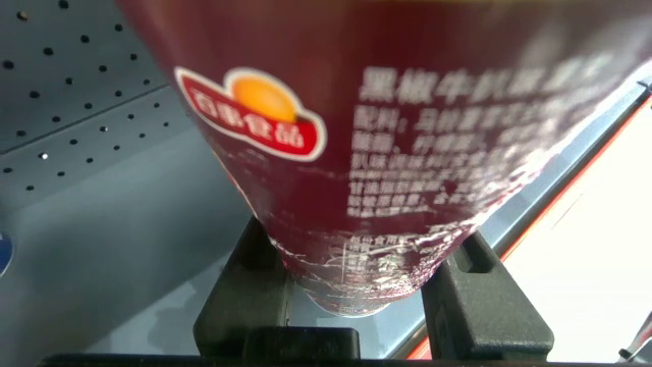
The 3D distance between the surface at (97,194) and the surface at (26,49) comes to 11.9cm.
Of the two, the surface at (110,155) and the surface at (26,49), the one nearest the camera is the surface at (26,49).
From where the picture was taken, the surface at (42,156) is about 27.2cm away.
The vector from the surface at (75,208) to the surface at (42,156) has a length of 4.9cm.
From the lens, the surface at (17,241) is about 25.7cm away.
